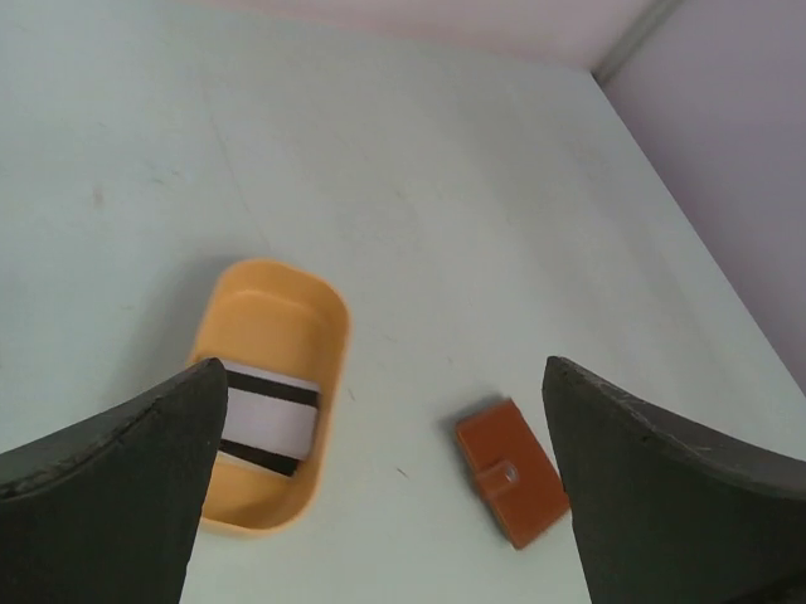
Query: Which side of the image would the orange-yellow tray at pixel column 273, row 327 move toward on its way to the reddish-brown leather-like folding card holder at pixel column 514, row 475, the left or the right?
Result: right
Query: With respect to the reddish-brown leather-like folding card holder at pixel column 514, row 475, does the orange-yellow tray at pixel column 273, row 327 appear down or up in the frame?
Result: up
